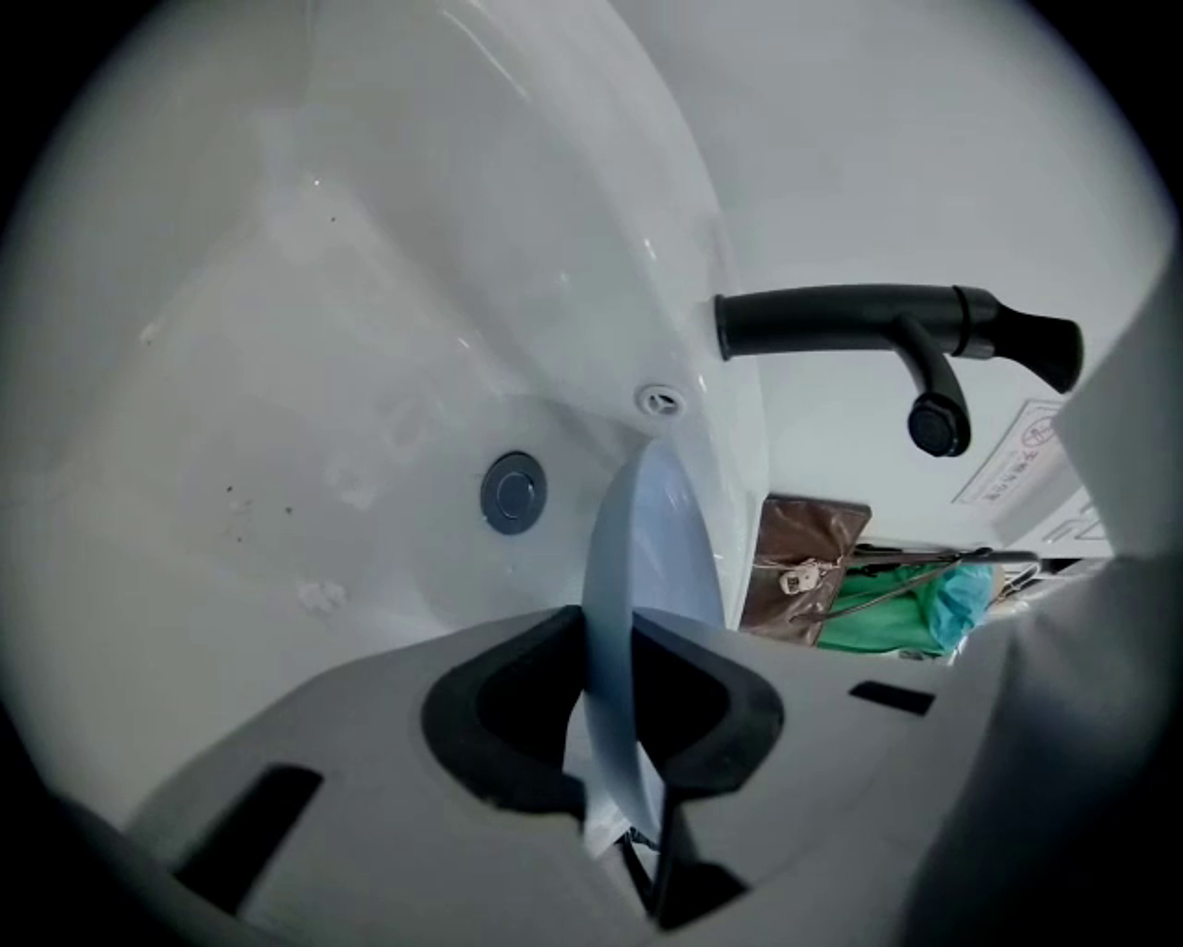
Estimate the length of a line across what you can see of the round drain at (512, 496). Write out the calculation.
Actual span: about 6.1 cm
Endpoints: (512, 452), (512, 535)
Apparent span = 535 - 452 = 83 px
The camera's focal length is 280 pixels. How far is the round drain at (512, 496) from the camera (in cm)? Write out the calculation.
Distance from the camera = focal length * actual span / apparent span = 280 * 6.1 / 83 = 20.6 cm
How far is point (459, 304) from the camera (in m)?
0.135
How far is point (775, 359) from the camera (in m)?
0.255
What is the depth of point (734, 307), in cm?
14.9
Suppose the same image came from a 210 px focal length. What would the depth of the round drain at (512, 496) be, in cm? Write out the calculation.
Distance from the camera = focal length * actual span / apparent span = 210 * 6.1 / 83 = 15.4 cm
